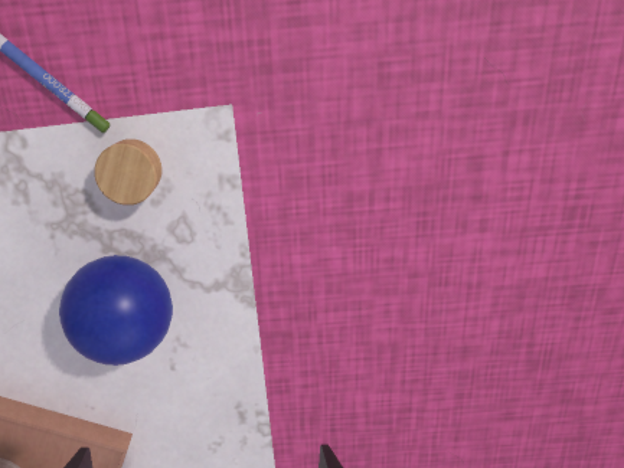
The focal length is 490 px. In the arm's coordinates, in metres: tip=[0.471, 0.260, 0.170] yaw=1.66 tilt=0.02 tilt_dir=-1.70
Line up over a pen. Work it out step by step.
Pen: pixel (6, 46)
Where the gripper would land: (226, 264)
Offset right in the picture: about -0.118 m
Offset up in the picture: about 0.130 m
Picture right, in the arm's axes = (cos(yaw), sin(yaw)) = (cos(1.66), sin(1.66)) = (-0.089, 0.996)
Picture up, in the arm's axes = (-sin(yaw), cos(yaw)) = (-0.996, -0.089)
Move = offset right * picture right + offset up * picture up = -0.118 * (-0.089, 0.996) + 0.130 * (-0.996, -0.089) = (-0.119, -0.129) m
Goal = tip + move = (0.471, 0.260) + (-0.119, -0.129) = (0.352, 0.131) m
Distance to move = sqrt((-0.119)^2 + (-0.129)^2) = 0.176 m
Lined up already (within 0.02 m)? 0.176 >= 0.02, so no
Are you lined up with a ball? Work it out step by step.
Ball: pixel (116, 310)
Where the gripper would land: (226, 264)
Offset right in the picture: about -0.057 m
Offset up in the picture: about -0.003 m
Picture right, in the arm's axes = (cos(yaw), sin(yaw)) = (cos(1.66), sin(1.66)) = (-0.089, 0.996)
Picture up, in the arm's axes = (-sin(yaw), cos(yaw)) = (-0.996, -0.089)
Move = offset right * picture right + offset up * picture up = -0.057 * (-0.089, 0.996) + (-0.003) * (-0.996, -0.089) = (0.008, -0.057) m
Goal = tip + move = (0.471, 0.260) + (0.008, -0.057) = (0.479, 0.203) m
Distance to move = sqrt(0.008^2 + (-0.057)^2) = 0.058 m
Lined up (within 0.02 m)? 0.058 >= 0.02, so no
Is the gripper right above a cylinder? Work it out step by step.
Cylinder: pixel (127, 172)
Where the gripper would land: (226, 264)
Offset right in the picture: about -0.054 m
Offset up in the picture: about 0.065 m
Picture right, in the arm's axes = (cos(yaw), sin(yaw)) = (cos(1.66), sin(1.66)) = (-0.089, 0.996)
Picture up, in the arm's axes = (-sin(yaw), cos(yaw)) = (-0.996, -0.089)
Move = offset right * picture right + offset up * picture up = -0.054 * (-0.089, 0.996) + 0.065 * (-0.996, -0.089) = (-0.060, -0.060) m
Goal = tip + move = (0.471, 0.260) + (-0.060, -0.060) = (0.411, 0.200) m
Distance to move = sqrt((-0.060)^2 + (-0.060)^2) = 0.085 m
Lined up (within 0.02 m)? 0.085 >= 0.02, so no
